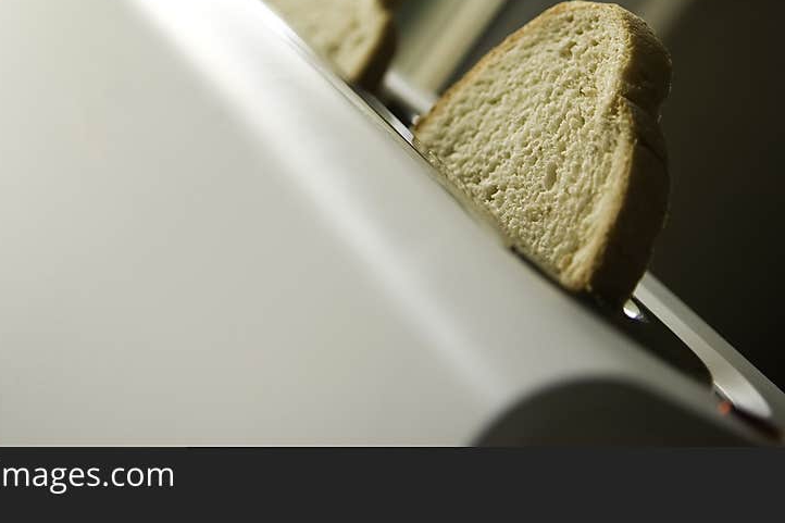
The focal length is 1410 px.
Input: Depth to the slice of toast at (564,142), please.
Output: About 380 mm from the camera.
